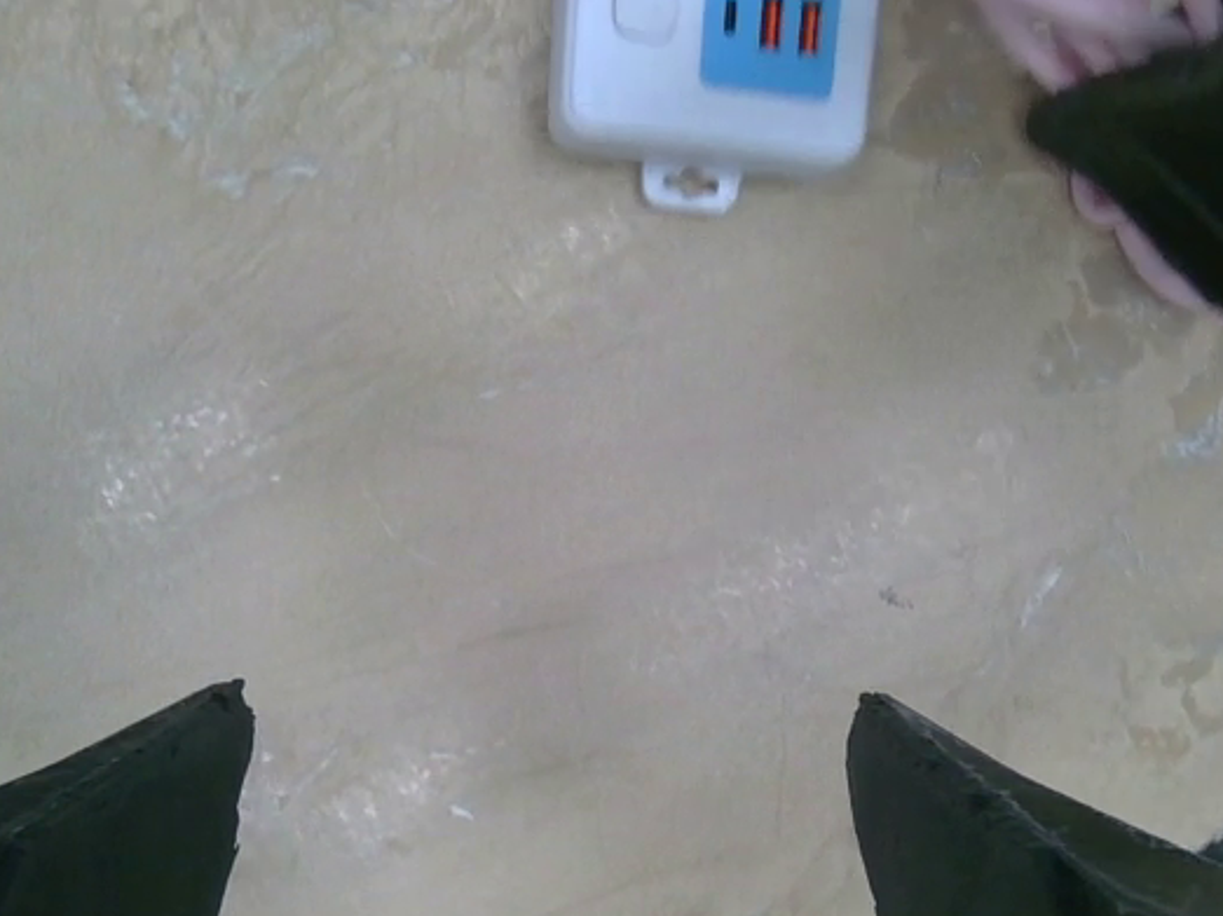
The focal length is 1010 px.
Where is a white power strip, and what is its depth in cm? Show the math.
Position in the image: (708, 90)
Edge pixels: (551, 94), (868, 94)
Apparent size = 868 - 551 = 317 px
Actual size ≈ 7.9 cm
Distance from the camera = focal length · actual size / apparent size = 1010 · 7.9 / 317 = 25.2 cm
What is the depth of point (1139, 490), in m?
0.321
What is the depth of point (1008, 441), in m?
0.309
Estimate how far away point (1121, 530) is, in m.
0.322
